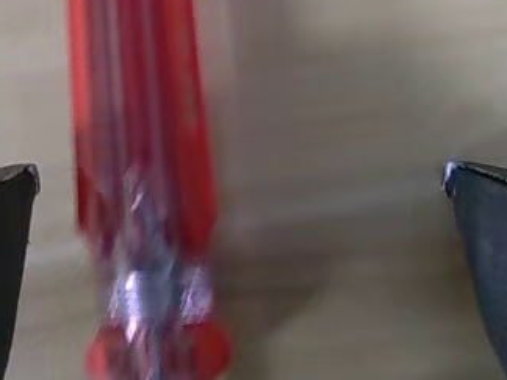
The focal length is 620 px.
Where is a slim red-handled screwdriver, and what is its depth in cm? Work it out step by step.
Pixel: (138, 177)
Edge pixels: (74, 153), (211, 142)
Span in pixels = √((211 − 74)² + (153 − 142)²) = 137 px
True span ≈ 2.3 cm
Depth = focal length × true span / span in pixels = 620 × 2.3 / 137 = 10.4 cm
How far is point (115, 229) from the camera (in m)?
0.098
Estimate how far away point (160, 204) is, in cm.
9.8
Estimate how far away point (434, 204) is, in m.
0.107
